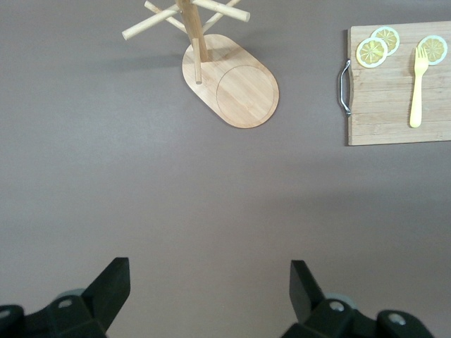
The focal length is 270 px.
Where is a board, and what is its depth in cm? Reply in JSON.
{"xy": [394, 105], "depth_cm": 55.9}
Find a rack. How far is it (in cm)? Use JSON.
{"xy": [239, 88], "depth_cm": 56.1}
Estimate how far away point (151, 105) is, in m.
0.57
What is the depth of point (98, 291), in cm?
11.5
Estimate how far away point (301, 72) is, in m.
0.57
